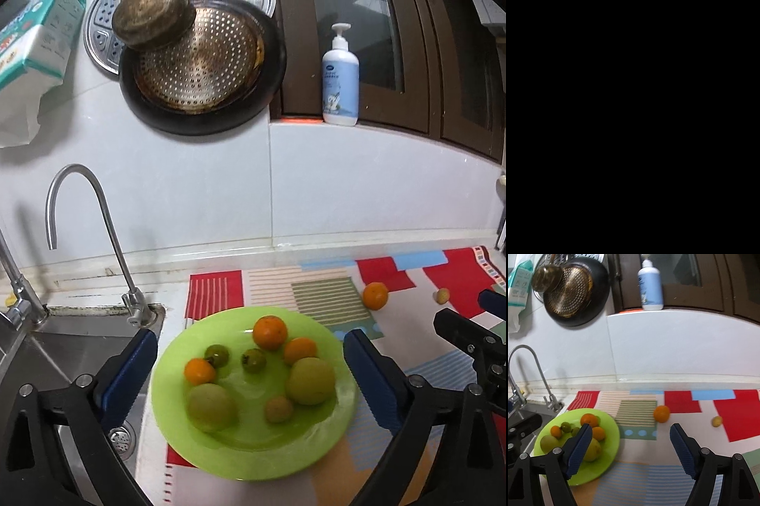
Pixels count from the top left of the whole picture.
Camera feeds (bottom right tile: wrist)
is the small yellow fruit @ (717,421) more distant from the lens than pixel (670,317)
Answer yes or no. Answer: no
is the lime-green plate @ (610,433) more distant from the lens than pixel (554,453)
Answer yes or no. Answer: yes
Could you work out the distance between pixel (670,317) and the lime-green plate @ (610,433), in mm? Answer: roughly 317 millimetres
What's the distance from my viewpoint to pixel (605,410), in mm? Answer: roughly 348 millimetres
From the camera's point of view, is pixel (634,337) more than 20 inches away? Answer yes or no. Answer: no
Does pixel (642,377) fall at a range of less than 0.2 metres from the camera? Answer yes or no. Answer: no
